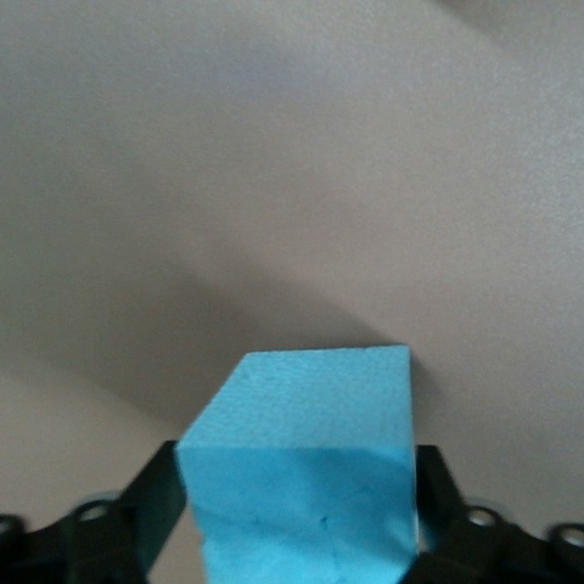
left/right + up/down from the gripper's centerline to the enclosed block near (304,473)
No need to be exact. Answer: 4 mm to the right; 24 mm up.
